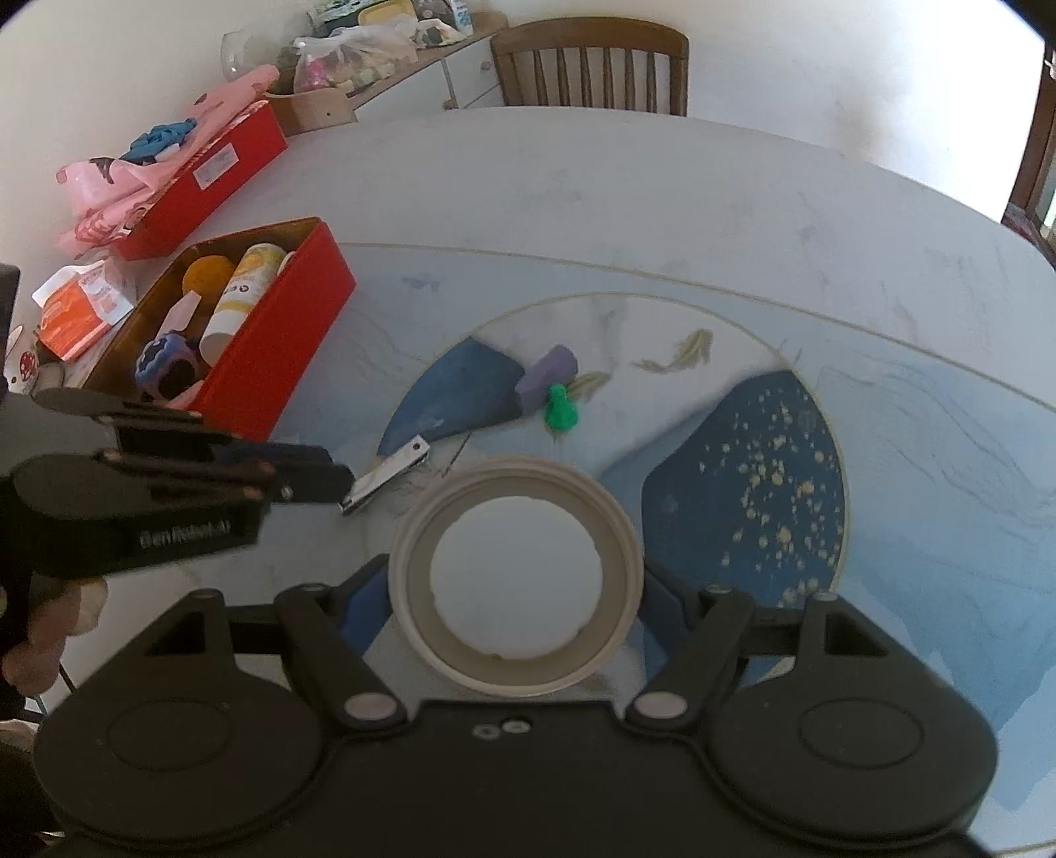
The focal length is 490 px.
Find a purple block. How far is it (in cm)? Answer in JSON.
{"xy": [550, 376], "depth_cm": 24.6}
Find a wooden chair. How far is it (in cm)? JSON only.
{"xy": [594, 34], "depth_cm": 77.6}
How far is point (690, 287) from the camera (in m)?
0.29
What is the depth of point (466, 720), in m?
0.05
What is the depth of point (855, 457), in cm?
21.0
